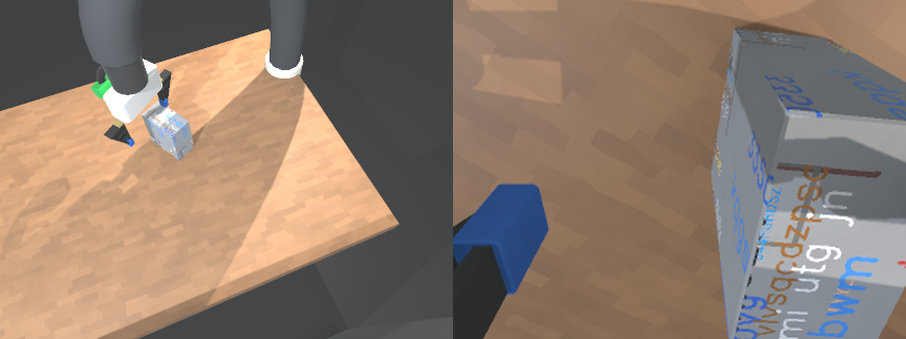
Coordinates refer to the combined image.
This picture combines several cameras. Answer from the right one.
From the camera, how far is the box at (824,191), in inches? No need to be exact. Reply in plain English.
The distance between the lens and the box at (824,191) is 3 inches.
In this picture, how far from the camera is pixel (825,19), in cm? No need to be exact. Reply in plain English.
The depth of pixel (825,19) is 14 centimeters.
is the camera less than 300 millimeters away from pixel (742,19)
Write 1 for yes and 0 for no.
1
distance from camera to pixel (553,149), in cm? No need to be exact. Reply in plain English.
Pixel (553,149) appears at a camera distance of 19 centimeters.
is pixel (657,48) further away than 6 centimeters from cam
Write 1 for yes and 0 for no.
1
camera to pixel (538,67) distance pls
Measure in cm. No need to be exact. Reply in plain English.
Pixel (538,67) appears at a camera distance of 16 centimeters.
